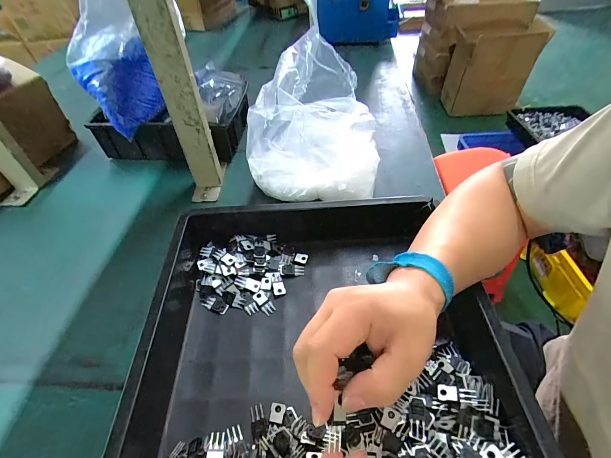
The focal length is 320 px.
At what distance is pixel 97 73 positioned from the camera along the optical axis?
59.3 centimetres

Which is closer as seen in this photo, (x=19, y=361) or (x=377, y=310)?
(x=377, y=310)

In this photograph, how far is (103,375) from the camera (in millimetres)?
380

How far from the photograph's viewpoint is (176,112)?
0.504 meters

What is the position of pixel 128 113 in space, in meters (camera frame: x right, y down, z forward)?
(-0.331, -0.215, 0.597)

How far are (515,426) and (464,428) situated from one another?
0.155 ft

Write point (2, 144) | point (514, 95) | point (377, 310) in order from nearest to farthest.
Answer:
point (377, 310)
point (2, 144)
point (514, 95)

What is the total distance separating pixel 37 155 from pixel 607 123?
2.850 ft

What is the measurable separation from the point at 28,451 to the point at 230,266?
0.921 feet

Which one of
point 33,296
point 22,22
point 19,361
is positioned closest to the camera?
point 19,361

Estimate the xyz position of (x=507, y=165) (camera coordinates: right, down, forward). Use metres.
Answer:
(0.227, -0.071, 0.359)

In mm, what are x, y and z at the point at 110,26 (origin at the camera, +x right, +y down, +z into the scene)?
(-399, -414, 654)

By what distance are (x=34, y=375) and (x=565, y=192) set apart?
60.6cm

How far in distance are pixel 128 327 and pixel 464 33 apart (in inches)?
100.54

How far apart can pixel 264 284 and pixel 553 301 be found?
124.0 cm

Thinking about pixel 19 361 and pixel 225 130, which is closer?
pixel 19 361

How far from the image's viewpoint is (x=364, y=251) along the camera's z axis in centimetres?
48.3

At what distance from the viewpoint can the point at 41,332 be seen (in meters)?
0.420

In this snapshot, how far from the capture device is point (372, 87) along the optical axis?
2.935ft

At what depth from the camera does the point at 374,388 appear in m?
0.201

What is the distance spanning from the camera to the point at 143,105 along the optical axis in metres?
0.599

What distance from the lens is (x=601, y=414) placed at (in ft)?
0.868

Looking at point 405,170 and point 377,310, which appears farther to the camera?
point 405,170
